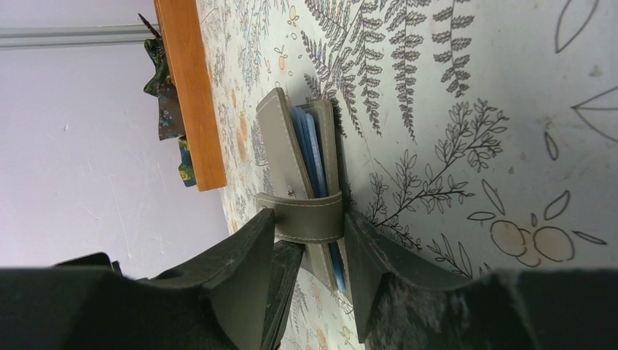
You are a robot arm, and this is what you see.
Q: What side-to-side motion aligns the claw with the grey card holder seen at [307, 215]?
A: Left 1 mm
